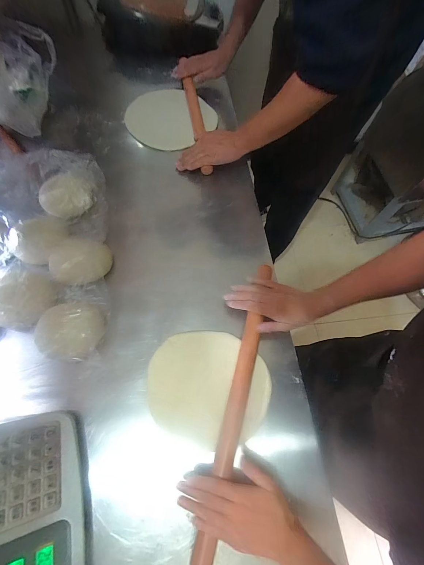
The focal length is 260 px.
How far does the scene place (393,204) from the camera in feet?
4.05

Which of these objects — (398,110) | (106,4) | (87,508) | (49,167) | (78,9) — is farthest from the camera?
(398,110)

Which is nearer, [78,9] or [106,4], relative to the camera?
[106,4]

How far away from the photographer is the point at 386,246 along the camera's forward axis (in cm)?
149.3

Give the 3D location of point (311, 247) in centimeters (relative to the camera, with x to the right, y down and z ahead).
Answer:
(60.5, -21.3, 157.7)

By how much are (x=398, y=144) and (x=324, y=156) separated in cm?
87.1

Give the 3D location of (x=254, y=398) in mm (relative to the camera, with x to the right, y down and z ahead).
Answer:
(78, 213, 472)

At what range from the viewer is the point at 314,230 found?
1.61 m

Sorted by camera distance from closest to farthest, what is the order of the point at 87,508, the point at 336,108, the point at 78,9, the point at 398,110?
1. the point at 87,508
2. the point at 336,108
3. the point at 78,9
4. the point at 398,110

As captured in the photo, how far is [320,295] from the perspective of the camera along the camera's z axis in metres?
0.47

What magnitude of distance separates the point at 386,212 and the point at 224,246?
1.08 metres

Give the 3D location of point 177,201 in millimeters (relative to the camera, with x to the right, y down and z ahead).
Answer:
(-87, -204, 654)

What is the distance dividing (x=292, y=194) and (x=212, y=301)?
63.3 cm

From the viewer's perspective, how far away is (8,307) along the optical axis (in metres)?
0.46

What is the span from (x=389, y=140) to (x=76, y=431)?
1.77 m

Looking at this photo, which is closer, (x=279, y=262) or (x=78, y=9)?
(x=78, y=9)

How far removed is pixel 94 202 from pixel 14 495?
0.54 metres

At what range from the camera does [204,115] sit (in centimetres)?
82.4

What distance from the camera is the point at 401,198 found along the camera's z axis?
1.20m

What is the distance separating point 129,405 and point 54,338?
178mm

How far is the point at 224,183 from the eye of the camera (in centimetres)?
68.7

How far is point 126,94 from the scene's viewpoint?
1091 mm

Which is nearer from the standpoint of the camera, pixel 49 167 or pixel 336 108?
pixel 49 167
